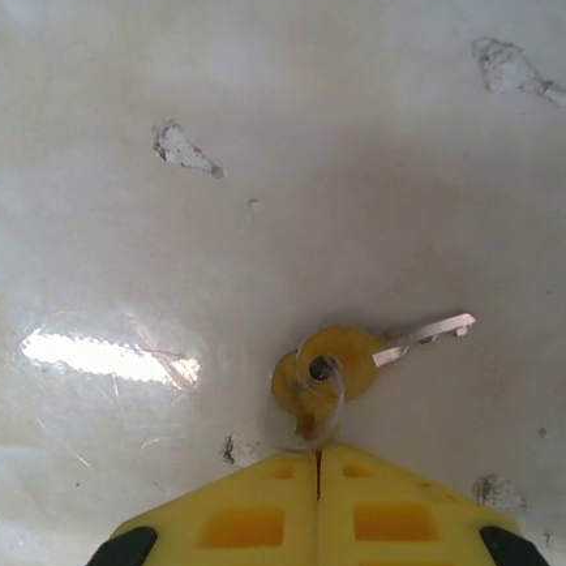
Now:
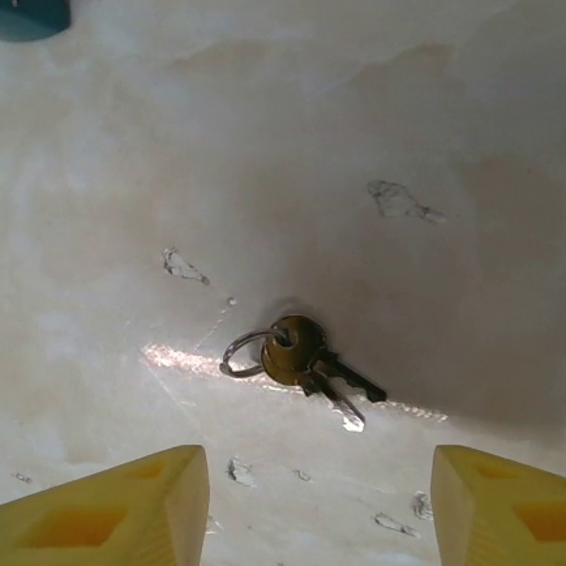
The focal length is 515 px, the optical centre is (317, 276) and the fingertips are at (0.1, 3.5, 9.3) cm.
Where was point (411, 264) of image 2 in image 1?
[520, 159]
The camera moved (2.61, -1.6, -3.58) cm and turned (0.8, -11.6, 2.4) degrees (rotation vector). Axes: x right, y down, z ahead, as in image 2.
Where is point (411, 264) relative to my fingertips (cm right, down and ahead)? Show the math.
Match in image 1: (520, 159)
Lens distortion: small
With the camera's turn undone = (520, 159) rotated by (-0.8, 11.6, -2.4) degrees = (646, 143)
Disparity in x = 646 - 411 = 235 px
Pixels from centre = 646 - 317 = 329 px
Depth = (focal length * move right - pixels from centre * move ahead) / disparity = (515 * 2.61 - 329 * (-3.58)) / 235 = (1344.15 - (-1177.82)) / 235 = 2521.97 / 235 = 10.7 cm
Right of the camera = (x - centre x) * depth / focal length = (411 - 317) * 10.7 / 515 = 2.0 cm
Down from the camera = (y - centre y) * depth / focal length = (264 - 276) * 10.7 / 515 = -0.2 cm
From the fingertips = (right, down, depth) - fingertips = (2.0, -0.2, 10.7) - (0.1, 3.5, 9.3) = (1.9, -3.7, 1.4) cm
Is that point where the fingertips would close? no
